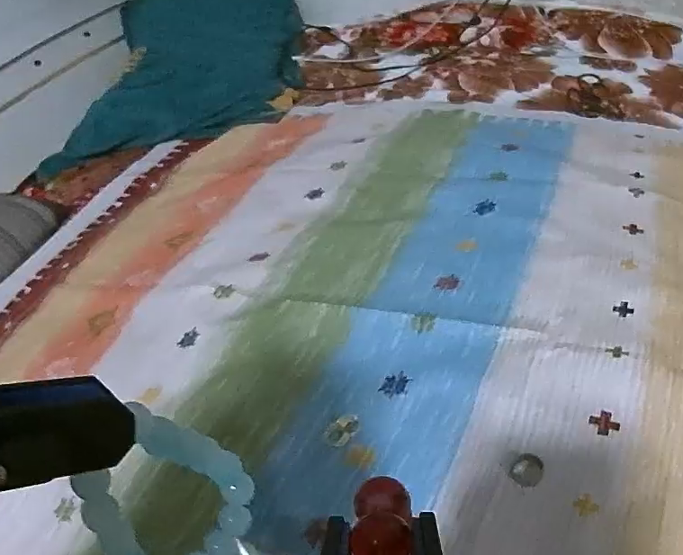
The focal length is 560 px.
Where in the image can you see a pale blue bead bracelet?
(175, 505)

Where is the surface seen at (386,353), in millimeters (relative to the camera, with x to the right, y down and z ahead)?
(32, 54, 395)

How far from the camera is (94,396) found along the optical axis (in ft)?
0.415

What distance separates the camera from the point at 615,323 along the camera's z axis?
0.365 meters

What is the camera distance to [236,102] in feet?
2.888

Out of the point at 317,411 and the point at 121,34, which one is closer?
the point at 317,411

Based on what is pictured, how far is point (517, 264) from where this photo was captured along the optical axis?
1.453ft

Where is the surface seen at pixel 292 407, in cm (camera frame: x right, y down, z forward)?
(-3.4, 8.8, 37.4)

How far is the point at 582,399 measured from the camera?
31.9cm

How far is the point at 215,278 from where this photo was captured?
0.521 metres

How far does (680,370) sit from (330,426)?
24.0cm

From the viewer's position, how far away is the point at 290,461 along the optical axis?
0.338 metres

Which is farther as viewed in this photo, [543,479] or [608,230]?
[608,230]

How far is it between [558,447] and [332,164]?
1.487 ft

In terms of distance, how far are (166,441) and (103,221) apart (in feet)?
2.170

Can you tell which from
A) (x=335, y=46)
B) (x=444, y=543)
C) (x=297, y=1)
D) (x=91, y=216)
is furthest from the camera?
(x=297, y=1)

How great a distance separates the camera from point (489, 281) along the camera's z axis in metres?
0.434

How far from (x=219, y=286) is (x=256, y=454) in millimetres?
201
